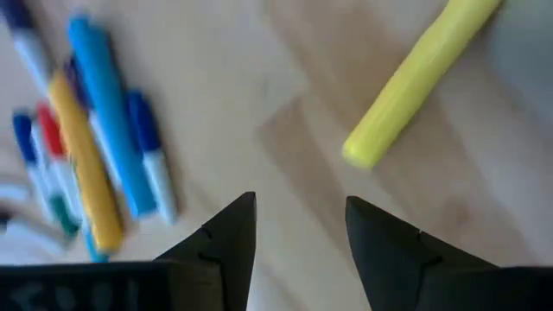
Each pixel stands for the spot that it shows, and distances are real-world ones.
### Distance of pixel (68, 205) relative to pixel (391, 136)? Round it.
23 cm

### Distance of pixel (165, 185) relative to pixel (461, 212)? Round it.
17 cm

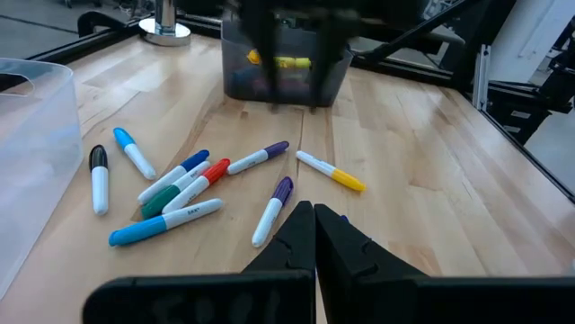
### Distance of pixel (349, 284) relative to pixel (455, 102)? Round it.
51 cm

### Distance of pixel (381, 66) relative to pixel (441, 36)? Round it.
19 cm

